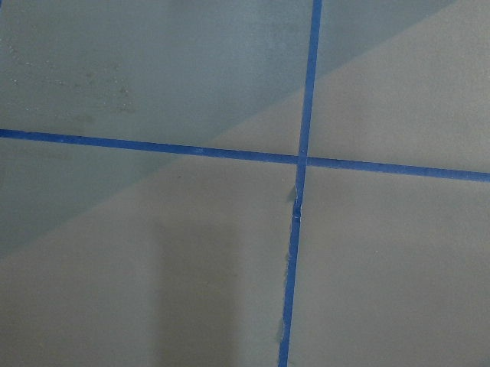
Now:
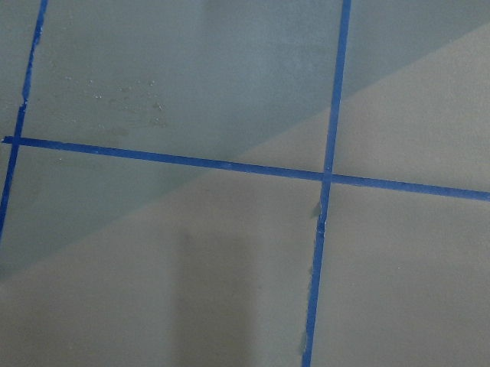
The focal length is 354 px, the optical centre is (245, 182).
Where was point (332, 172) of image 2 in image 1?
[307, 155]
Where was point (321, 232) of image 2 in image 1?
[297, 217]
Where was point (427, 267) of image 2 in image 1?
[406, 250]
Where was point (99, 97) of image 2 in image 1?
[62, 83]
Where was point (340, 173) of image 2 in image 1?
[315, 156]
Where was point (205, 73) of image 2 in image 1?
[173, 55]
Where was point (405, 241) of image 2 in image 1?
[383, 224]
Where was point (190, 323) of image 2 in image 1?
[164, 314]
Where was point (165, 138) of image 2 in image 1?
[133, 123]
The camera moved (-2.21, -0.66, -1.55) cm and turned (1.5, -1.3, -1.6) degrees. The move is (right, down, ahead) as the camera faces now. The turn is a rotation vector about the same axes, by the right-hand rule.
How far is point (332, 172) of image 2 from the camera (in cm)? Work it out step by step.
In image 1: (307, 155)
Lens distortion: small
Without the rotation = (307, 155) rotated by (-1.5, 1.3, 1.6) degrees = (316, 166)
Shift in x = 316 − 332 = -16 px
Pixels from centre = 316 − 245 = 71 px
Depth = (focal length × move right − pixels from centre × move ahead) / shift = (354 × (-2.21) − 71 × (-1.55)) / (-16) = (-782.34 − (-110.05)) / (-16) = -672.29 / (-16) = 42.0 cm
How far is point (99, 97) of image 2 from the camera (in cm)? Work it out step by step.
In image 1: (62, 83)
Lens distortion: small
Without the rotation = (62, 83) rotated by (-1.5, 1.3, 1.6) degrees = (76, 89)
Shift in x = 76 − 99 = -23 px
Pixels from centre = 76 − 245 = -169 px
Depth = (focal length × move right − pixels from centre × move ahead) / shift = (354 × (-2.21) − (-169) × (-1.55)) / (-23) = (-782.34 − 261.95) / (-23) = -1044.29 / (-23) = 45.4 cm
